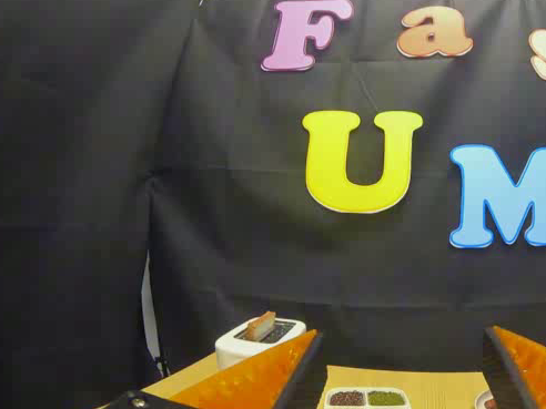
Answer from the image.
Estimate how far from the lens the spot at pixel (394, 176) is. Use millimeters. ~847 mm
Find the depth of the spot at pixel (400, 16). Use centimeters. ~94.4 cm
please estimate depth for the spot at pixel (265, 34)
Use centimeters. ~106.6 cm
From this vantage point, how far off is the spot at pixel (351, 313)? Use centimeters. ~82.4 cm
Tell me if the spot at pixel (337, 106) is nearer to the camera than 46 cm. no
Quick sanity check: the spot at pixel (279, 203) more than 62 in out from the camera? no
